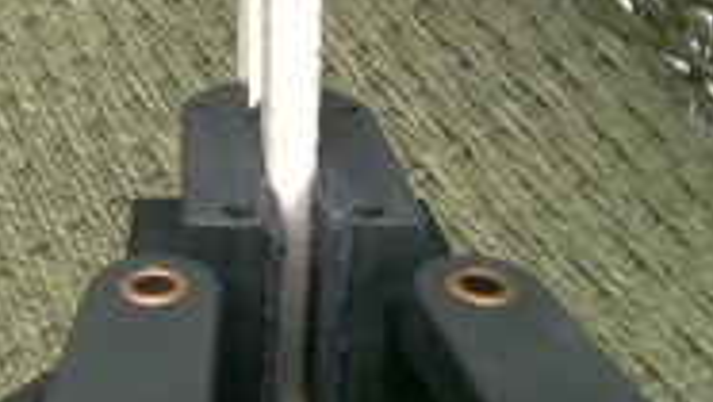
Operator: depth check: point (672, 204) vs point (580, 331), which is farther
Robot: point (672, 204)
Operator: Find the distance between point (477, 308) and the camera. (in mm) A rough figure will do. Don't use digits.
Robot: seventy-four millimetres
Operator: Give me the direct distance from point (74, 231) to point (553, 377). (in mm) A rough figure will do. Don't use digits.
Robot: one hundred ninety millimetres
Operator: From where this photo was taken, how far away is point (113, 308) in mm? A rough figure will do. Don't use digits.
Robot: sixty-eight millimetres
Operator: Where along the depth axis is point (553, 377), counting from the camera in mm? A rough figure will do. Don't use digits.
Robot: sixty-seven millimetres
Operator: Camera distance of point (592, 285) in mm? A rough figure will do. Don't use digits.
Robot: two hundred twenty-seven millimetres
